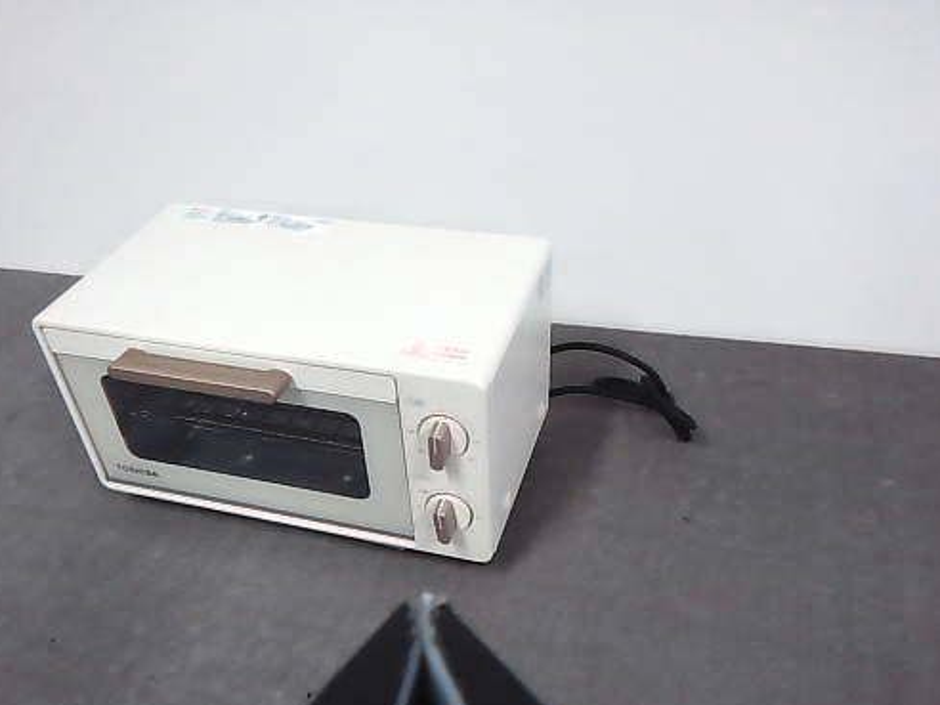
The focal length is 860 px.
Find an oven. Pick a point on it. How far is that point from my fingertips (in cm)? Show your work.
Where the fingertips would meet: at (429, 622), depth ≈ 13.4 cm
Oven: at (304, 373), depth ≈ 60.1 cm
Forward = object depth - fingertip depth = 60.1 - 13.4 = 46.7 cm
Right of the fingertips ≈ -8.7 cm
Down from the fingertips ≈ -8.4 cm
Total distance = sqrt(forward^2 + right^2 + down^2) = sqrt(46.7^2 + (-8.7)^2 + (-8.4)^2) = 48.2 cm
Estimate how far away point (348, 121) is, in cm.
89.4
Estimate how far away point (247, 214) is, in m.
0.763
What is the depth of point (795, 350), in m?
0.917
